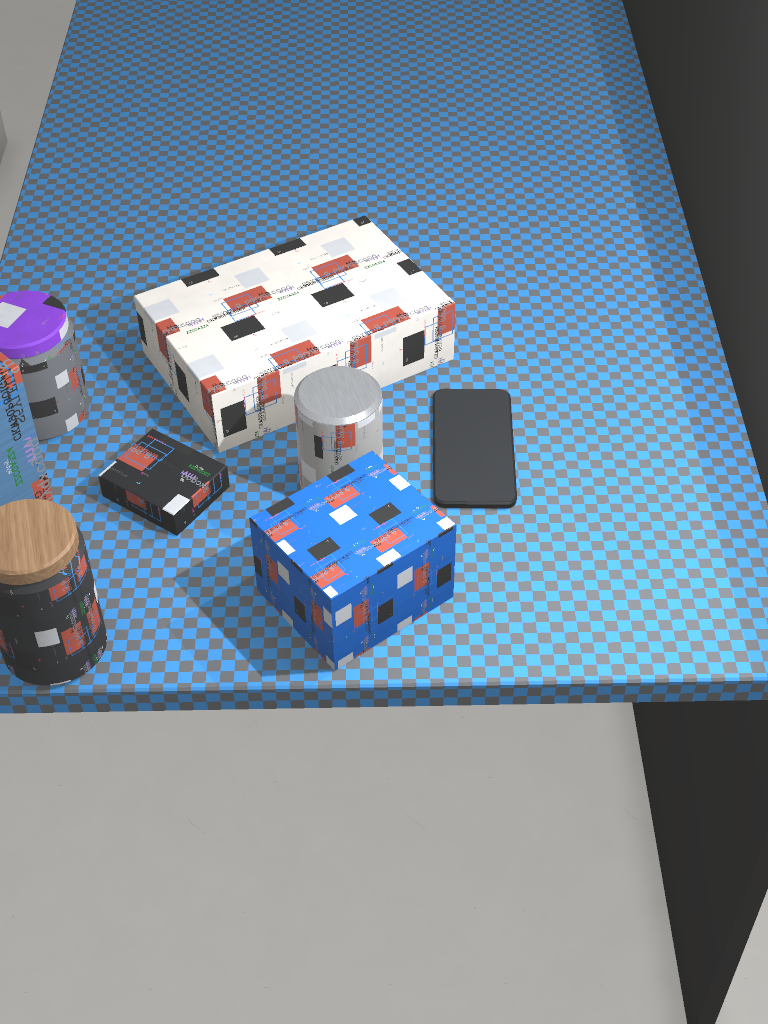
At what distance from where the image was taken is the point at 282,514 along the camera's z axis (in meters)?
1.09

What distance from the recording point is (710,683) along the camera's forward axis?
1.09 meters

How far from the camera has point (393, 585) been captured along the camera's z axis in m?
1.08

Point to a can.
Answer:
(336, 420)

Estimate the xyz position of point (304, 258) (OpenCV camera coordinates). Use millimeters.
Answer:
(-78, -248, 1357)

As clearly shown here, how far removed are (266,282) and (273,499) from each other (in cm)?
23.4

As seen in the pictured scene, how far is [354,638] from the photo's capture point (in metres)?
1.09

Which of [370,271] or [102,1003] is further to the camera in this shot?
[102,1003]

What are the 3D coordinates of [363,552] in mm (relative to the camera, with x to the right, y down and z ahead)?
(-16, 31, 1064)

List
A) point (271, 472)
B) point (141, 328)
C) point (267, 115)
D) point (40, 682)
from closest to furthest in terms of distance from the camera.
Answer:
point (40, 682), point (271, 472), point (141, 328), point (267, 115)

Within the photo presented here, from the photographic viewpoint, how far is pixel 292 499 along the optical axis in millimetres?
1103

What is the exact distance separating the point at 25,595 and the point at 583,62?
1109 millimetres

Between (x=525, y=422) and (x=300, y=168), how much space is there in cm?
48.9

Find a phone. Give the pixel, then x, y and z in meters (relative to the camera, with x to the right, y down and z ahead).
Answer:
(473, 449), at (0.081, -0.057, 1.258)

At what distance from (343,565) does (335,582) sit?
18mm

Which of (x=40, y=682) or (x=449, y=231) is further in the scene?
(x=449, y=231)

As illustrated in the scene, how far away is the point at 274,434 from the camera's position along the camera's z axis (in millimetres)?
1285

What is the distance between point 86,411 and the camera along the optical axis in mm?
1297

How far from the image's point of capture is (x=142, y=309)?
131.0 cm
